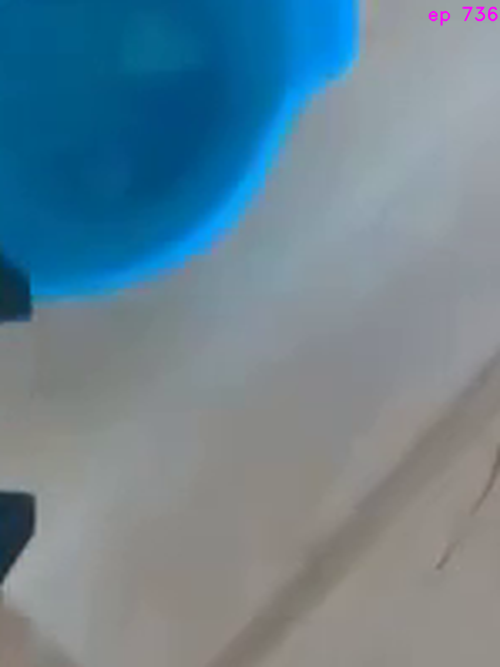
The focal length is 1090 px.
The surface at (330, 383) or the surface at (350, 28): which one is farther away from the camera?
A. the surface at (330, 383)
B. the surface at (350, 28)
A
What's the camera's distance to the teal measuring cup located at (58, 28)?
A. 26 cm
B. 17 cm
B
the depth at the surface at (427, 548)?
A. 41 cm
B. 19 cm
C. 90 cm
B
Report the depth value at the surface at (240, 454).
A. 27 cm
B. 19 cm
B
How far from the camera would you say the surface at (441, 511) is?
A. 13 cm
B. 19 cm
B
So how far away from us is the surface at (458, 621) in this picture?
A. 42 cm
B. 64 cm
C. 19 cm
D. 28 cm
C
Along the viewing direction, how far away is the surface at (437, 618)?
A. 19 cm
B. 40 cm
A
